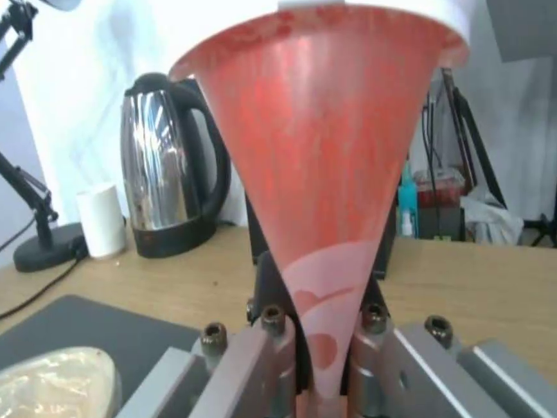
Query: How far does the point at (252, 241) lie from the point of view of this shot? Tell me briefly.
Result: Looks like 48.0 centimeters.
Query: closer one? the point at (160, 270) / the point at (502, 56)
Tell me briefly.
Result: I'd say the point at (160, 270).
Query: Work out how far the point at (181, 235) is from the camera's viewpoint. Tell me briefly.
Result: 55.9 centimeters.
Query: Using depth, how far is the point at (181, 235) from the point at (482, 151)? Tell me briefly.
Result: Straight line: 189.8 centimeters.
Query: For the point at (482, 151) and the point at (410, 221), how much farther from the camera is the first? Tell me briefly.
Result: I'd say 109.8 centimeters.
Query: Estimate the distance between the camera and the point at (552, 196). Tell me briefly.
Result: 208.1 centimeters from the camera.
